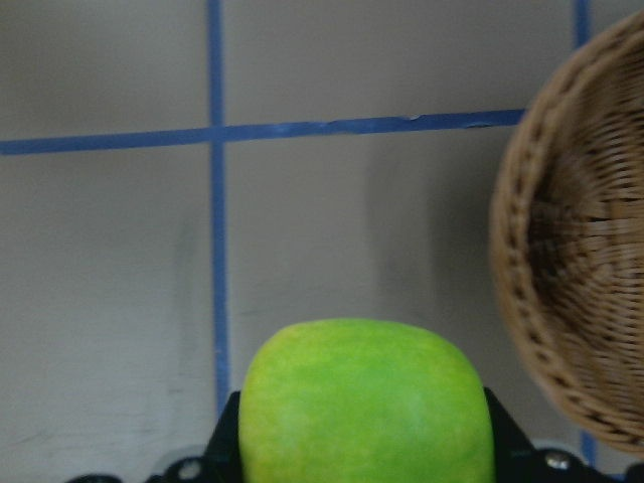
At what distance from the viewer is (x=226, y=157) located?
12.02 inches

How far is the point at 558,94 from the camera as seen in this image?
0.232 metres

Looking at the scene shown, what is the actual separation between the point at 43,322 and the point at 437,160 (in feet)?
0.925

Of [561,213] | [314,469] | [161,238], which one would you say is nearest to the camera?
[314,469]

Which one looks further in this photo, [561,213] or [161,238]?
[161,238]

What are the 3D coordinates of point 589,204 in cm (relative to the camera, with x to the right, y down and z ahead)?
(16.2, -2.3, 28.6)

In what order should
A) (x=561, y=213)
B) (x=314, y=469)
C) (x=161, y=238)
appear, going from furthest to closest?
(x=161, y=238) > (x=561, y=213) > (x=314, y=469)

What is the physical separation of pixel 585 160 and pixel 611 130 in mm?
24

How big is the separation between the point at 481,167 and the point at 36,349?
0.318 m

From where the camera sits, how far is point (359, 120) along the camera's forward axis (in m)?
0.301

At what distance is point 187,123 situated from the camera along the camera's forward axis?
0.307 metres

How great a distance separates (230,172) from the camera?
12.03 inches

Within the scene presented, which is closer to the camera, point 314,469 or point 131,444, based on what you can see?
point 314,469

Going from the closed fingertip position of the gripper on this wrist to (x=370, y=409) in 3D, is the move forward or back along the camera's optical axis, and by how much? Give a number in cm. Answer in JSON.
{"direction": "back", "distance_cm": 2.5}

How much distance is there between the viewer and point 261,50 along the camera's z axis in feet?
0.995

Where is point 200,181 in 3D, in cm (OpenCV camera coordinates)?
(-8.1, -3.9, 30.6)

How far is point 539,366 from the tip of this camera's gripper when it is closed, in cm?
11.8

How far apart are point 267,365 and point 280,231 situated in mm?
164

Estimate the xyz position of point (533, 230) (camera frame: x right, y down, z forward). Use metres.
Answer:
(0.128, -0.007, 0.287)

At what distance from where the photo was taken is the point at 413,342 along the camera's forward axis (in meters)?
0.153

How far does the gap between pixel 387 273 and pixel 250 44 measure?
0.568 ft

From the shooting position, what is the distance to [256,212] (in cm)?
30.5

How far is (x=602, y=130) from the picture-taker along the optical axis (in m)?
0.284

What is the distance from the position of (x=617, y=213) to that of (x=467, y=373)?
19.9cm

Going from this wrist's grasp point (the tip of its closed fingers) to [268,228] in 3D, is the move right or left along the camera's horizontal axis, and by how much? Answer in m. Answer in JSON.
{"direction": "left", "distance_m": 0.048}

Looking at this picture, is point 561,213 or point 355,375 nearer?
point 355,375

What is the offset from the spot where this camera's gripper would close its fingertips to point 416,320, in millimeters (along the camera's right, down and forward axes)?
(48, -7, 142)
